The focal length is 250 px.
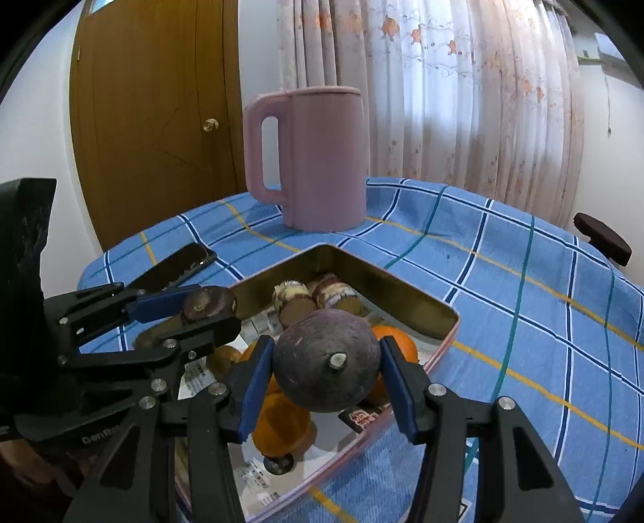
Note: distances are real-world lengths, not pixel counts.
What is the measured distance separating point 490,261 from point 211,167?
1000 mm

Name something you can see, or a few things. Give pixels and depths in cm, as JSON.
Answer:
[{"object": "big round purple fruit", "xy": [327, 360], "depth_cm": 9.2}]

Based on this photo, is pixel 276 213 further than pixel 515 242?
Yes

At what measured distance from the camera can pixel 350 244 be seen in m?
0.32

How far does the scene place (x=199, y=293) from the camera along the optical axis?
0.14 meters

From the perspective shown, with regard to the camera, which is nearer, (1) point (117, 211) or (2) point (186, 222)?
(2) point (186, 222)

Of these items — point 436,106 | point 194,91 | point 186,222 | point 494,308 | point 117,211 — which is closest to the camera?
point 494,308

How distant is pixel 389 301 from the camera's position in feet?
0.68

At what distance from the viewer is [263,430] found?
4.41 inches

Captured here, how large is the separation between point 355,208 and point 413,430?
33.5 centimetres

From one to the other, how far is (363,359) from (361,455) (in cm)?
8.0

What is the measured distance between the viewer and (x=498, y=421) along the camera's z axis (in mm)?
53

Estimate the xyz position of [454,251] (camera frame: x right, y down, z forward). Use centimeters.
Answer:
(17.2, -3.4, 29.6)

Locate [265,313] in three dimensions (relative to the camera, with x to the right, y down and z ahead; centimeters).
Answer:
(-5.5, 3.4, 22.5)

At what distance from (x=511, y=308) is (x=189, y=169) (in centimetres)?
107.7

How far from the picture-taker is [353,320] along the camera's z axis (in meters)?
0.11

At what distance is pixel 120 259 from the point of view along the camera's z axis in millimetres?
288

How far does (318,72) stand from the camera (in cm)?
65.3
